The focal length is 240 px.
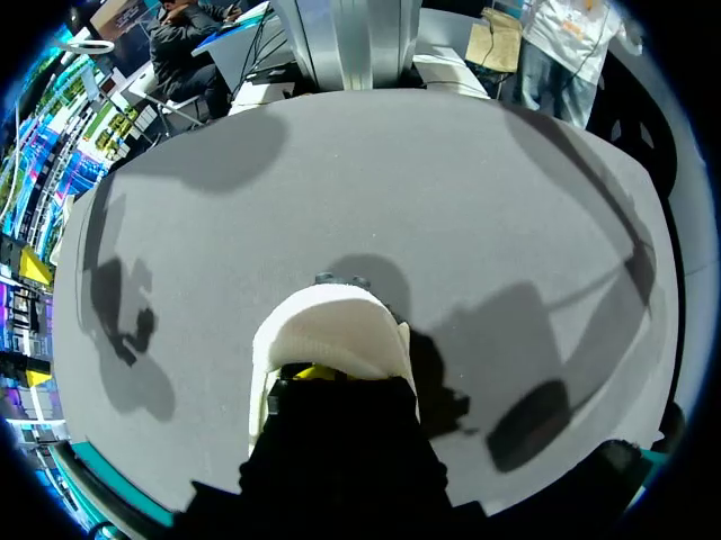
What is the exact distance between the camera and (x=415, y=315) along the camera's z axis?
0.576ft

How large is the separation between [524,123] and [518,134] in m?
0.04

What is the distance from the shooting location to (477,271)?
179 millimetres

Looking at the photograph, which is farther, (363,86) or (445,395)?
(363,86)

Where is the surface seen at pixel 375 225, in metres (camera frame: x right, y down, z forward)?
(0.019, -0.036, 0.195)

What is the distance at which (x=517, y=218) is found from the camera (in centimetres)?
18.7

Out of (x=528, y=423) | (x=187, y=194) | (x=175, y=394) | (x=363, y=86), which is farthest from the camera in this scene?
(x=363, y=86)

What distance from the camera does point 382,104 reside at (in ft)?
0.76

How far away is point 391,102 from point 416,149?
0.270 feet

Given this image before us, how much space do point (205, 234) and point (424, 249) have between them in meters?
0.21

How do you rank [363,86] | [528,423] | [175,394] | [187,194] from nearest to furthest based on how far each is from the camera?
[528,423]
[175,394]
[187,194]
[363,86]

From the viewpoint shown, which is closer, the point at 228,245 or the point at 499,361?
the point at 499,361

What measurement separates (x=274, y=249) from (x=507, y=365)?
8.83 inches

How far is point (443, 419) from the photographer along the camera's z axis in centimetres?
15.3

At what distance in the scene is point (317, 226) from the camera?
0.20m

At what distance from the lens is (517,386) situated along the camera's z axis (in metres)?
0.15

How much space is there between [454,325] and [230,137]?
0.32 meters

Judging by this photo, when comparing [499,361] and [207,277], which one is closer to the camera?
[499,361]

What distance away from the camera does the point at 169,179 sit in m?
0.24

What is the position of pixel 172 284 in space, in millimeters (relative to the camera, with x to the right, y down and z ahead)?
(-189, 16, 199)

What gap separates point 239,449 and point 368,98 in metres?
0.40

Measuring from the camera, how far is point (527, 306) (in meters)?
0.17

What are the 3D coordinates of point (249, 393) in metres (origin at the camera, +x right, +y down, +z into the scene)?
(-0.087, 0.105, 0.169)
